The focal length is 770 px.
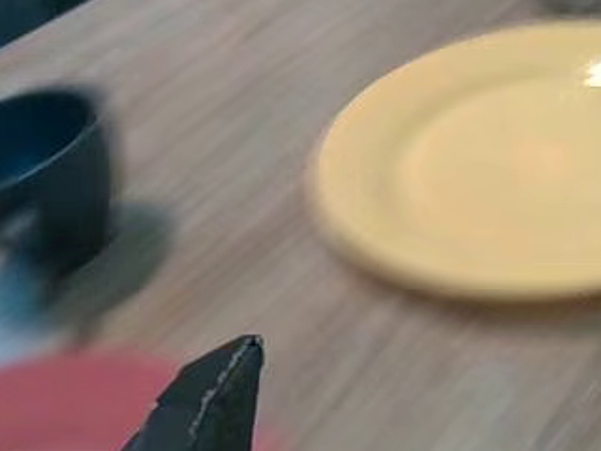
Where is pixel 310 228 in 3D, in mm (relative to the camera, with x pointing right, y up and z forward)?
(5, -1, 363)

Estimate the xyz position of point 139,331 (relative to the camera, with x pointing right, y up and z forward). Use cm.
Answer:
(-6.8, -4.6, 33.4)

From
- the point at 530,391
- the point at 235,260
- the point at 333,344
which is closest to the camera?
the point at 530,391

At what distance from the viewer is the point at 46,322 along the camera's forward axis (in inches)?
14.05

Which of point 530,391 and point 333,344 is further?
point 333,344

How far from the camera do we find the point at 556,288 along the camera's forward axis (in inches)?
10.64

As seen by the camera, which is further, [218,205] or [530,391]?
[218,205]

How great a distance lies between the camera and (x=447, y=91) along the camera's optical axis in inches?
16.23

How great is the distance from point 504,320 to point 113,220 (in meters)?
0.22

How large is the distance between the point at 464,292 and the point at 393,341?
33mm

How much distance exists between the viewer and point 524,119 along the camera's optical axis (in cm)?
38.3

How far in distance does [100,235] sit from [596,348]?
24.0 cm

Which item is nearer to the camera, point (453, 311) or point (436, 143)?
point (453, 311)

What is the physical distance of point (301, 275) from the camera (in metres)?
0.34

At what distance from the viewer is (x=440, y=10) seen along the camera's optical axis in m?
0.53

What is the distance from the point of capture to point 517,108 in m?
0.39

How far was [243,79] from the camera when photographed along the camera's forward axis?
52.3cm

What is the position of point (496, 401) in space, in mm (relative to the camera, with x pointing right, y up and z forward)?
(67, -60, 255)

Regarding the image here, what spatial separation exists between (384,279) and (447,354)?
53mm

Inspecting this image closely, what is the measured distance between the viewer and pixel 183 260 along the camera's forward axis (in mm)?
370

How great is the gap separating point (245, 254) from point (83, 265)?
85mm

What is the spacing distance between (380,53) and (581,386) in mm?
303

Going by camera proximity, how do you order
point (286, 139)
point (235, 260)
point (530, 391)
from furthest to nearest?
point (286, 139) → point (235, 260) → point (530, 391)
